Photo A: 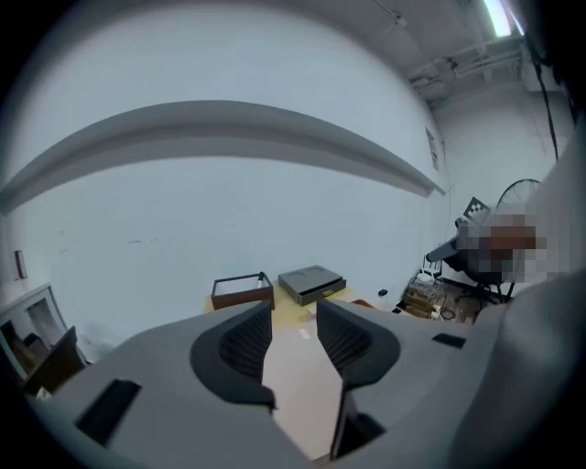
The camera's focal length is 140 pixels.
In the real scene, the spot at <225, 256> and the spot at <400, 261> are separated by one hundred forty-eight centimetres, point to point.
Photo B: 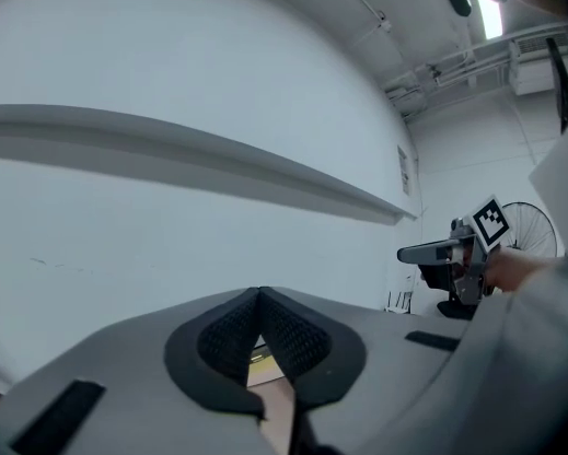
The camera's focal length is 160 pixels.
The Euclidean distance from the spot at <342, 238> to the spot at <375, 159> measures sixty-seven centimetres.
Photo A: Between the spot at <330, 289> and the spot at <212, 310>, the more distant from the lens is the spot at <330, 289>.
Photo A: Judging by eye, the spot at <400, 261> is one hundred fifteen centimetres from the camera.
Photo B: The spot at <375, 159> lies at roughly one hundred fourteen centimetres from the camera.
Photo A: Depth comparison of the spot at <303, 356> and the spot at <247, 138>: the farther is the spot at <247, 138>.
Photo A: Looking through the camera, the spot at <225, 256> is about fifty-six centimetres away.
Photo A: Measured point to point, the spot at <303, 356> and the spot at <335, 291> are thirty-three centimetres apart.
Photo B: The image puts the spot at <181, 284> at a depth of fifty-three centimetres.
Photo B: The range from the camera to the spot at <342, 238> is one hundred eleven centimetres.
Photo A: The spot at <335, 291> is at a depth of fifty-five centimetres.
